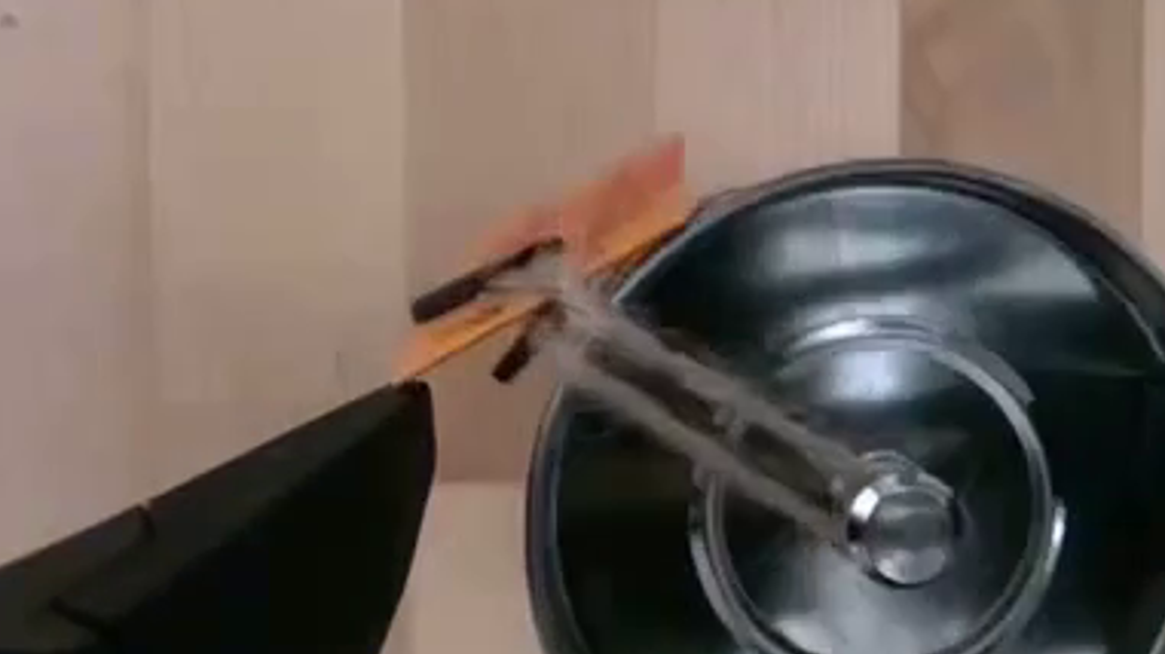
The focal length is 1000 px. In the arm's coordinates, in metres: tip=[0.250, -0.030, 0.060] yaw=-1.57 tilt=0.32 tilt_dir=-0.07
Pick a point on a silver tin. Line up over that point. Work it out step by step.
Silver tin: at (869, 481)
Spot straight below the gripper: (802, 430)
Offset right in the picture ~ 0.006 m
Offset up in the picture ~ -0.003 m
Picture right, in the arm's axes = (cos(yaw), sin(yaw)) = (cos(-1.57), sin(-1.57)) = (0.001, -1.000)
Picture up, in the arm's axes = (-sin(yaw), cos(yaw)) = (1.000, 0.001)
Move = offset right * picture right + offset up * picture up = 0.006 * (0.001, -1.000) + (-0.003) * (1.000, 0.001) = (-0.003, -0.006) m
New position = tip + move = (0.250, -0.030) + (-0.003, -0.006) = (0.247, -0.036) m
Distance to move = sqrt((-0.003)**2 + (-0.006)**2) = 0.007 m
Lined up already (within 0.02 m)? 0.007 < 0.02, so yes
